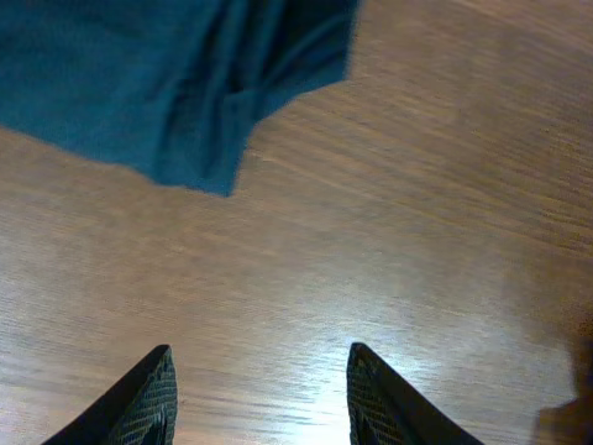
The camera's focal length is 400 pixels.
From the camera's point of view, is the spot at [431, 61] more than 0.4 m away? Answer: No
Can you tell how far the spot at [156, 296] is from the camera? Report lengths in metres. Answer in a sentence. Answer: The camera is 0.219 m from the spot at [156, 296].
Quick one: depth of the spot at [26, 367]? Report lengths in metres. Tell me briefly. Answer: Depth: 0.218 m.
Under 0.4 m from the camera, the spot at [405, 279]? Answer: Yes
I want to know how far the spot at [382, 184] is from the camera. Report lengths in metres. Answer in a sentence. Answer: I'd estimate 0.223 m.
